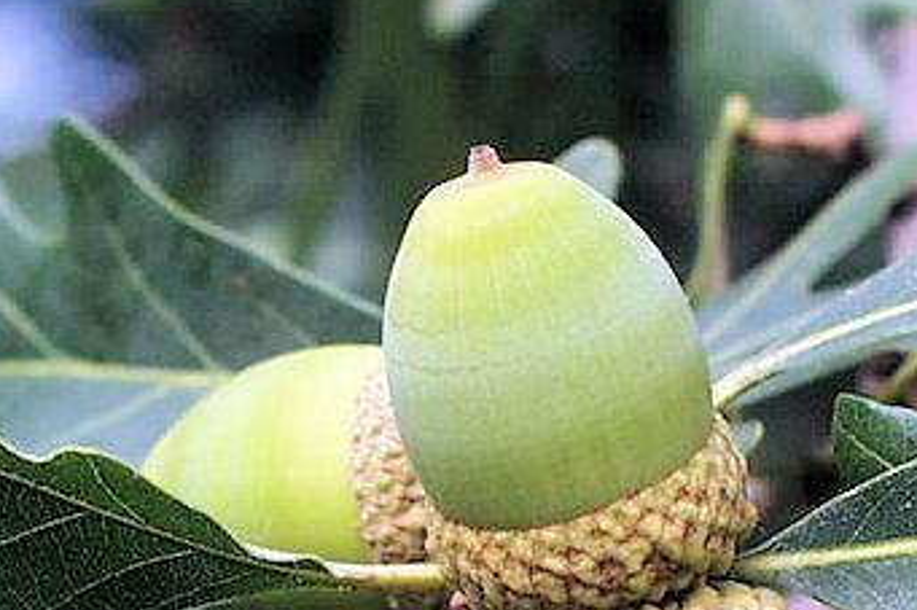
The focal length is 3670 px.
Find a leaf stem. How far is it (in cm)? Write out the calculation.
Position in the image: (716, 202)
Endpoints: (697, 305), (732, 95)
Apparent size = sqrt((732 - 697)**2 + (305 - 95)**2) = 213 px
Physical size ~ 1.6 cm
Distance = focal length * physical size / apparent size = 3670 * 1.6 / 213 = 27.6 cm
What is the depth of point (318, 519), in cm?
21.3
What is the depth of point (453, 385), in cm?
18.9
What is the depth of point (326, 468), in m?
0.213
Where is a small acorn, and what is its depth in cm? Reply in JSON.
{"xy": [557, 401], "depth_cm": 18.9}
